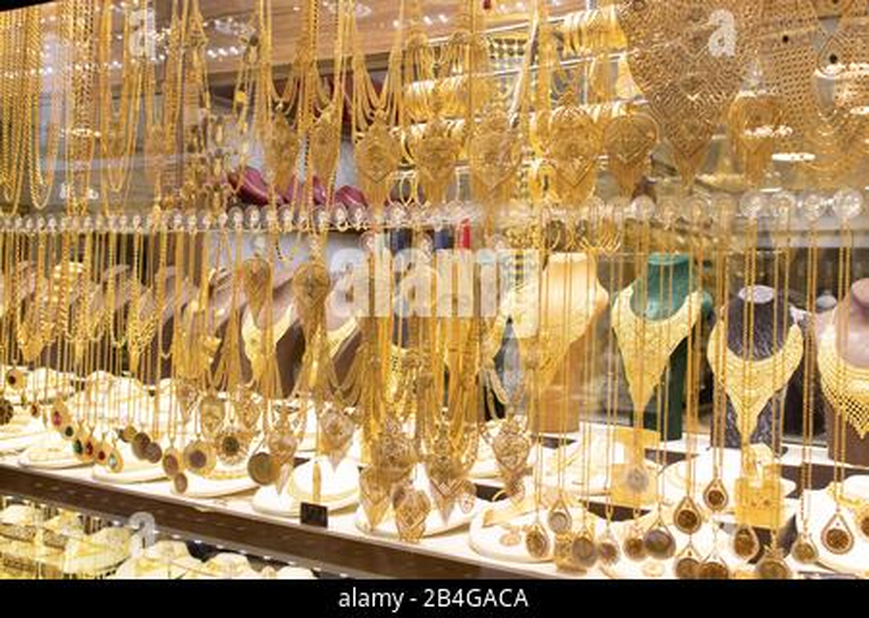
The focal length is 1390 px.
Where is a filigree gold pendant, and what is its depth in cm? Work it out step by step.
Position in the image: (630, 147)
Opposite edges: (624, 192), (634, 114)
Span in the image = sqrt((634 - 624)^2 + (192 - 114)^2) = 79 px
Actual span: about 10.3 cm
Depth = focal length * actual span / span in the image = 1390 * 10.3 / 79 = 181.2 cm
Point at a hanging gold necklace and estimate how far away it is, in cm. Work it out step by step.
Position in the image: (649, 342)
Opposite edges: (634, 408), (696, 290)
Span in the image = sqrt((696 - 634)^2 + (408 - 290)^2) = 133 px
Actual span: about 19.3 cm
Depth = focal length * actual span / span in the image = 1390 * 19.3 / 133 = 201.7 cm
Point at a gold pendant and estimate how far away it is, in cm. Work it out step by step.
Position in the image: (572, 149)
Opposite edges: (570, 87), (574, 205)
Span in the image = sqrt((574 - 570)^2 + (205 - 87)^2) = 118 px
Actual span: about 16.0 cm
Depth = focal length * actual span / span in the image = 1390 * 16.0 / 118 = 188.5 cm
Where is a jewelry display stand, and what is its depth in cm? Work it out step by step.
Position in the image: (655, 311)
Opposite edges: (663, 439), (667, 253)
Span in the image = sqrt((667 - 663)^2 + (439 - 253)^2) = 186 px
Actual span: about 27.2 cm
Depth = focal length * actual span / span in the image = 1390 * 27.2 / 186 = 203.3 cm
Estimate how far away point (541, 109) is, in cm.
199.7
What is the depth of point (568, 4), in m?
2.092
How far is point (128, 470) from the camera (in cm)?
233.5
